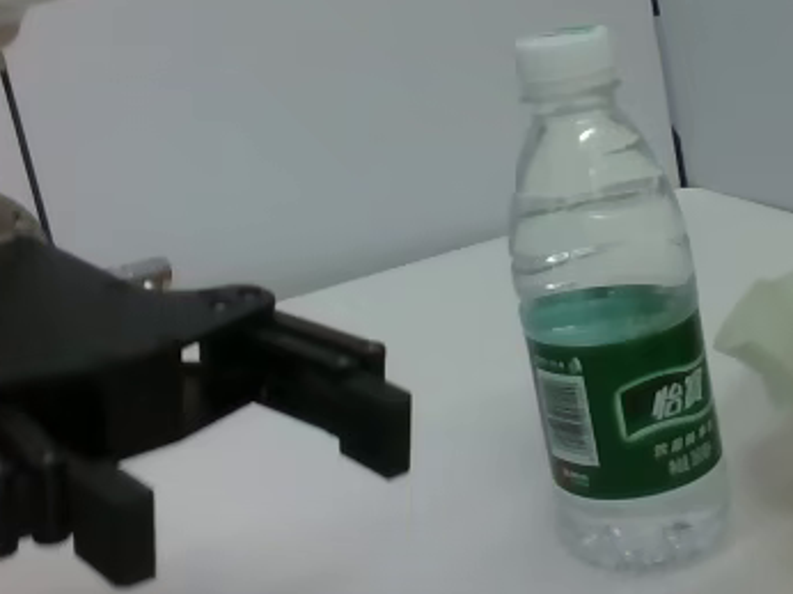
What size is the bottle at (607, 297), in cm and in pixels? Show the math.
Real size ≈ 17.8 cm
Edge pixels: (558, 33), (658, 567)
Size in pixels = √((658 − 558)² + (567 − 33)²) = 543 px
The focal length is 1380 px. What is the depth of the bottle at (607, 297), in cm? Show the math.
Depth = focal length × real size / size in pixels = 1380 × 17.8 / 543 = 45.2 cm
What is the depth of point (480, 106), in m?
0.895
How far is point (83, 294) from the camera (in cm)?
36.4
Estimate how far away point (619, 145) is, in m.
0.448
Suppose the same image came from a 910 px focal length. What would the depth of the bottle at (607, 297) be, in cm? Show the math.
Depth = focal length × real size / size in pixels = 910 × 17.8 / 543 = 29.8 cm
